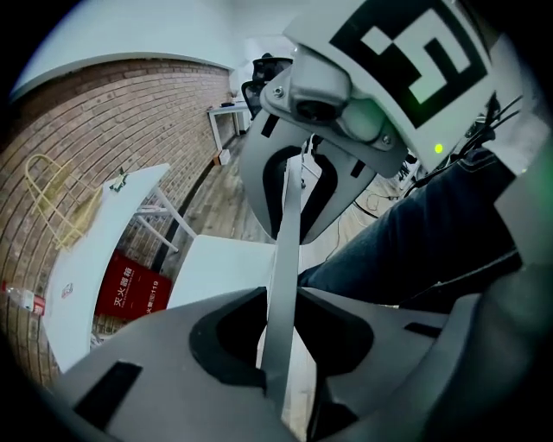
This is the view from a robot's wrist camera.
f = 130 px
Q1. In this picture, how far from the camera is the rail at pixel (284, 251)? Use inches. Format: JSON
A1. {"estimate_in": 3.9}

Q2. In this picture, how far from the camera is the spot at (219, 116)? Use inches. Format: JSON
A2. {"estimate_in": 63.5}

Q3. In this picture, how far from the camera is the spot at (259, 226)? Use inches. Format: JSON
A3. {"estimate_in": 44.9}

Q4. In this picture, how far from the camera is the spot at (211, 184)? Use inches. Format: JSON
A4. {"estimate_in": 58.9}

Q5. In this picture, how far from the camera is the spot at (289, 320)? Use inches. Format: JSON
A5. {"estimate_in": 2.8}

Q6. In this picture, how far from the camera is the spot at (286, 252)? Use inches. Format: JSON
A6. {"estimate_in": 3.9}

